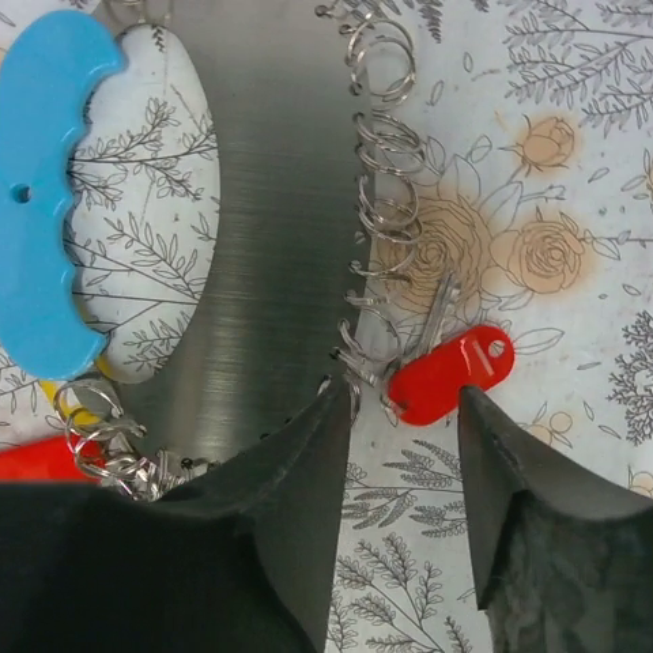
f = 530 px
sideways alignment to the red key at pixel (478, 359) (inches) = right 1.0
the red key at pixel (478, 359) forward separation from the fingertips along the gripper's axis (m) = 0.032
